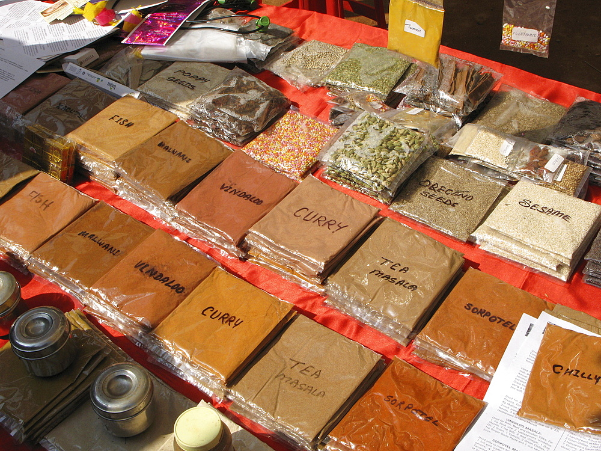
depth order the metal spice tin at column 124, row 398 vs the bag of green cardamom pod at column 375, row 156 - farther: bag of green cardamom pod
larger camera distance the point at column 89, row 39 or the point at column 62, row 259: point at column 89, row 39
the brown spice powder at column 305, row 378 z-depth (millimeters): 887
camera depth of the point at column 547, row 354 (millimeters): 893
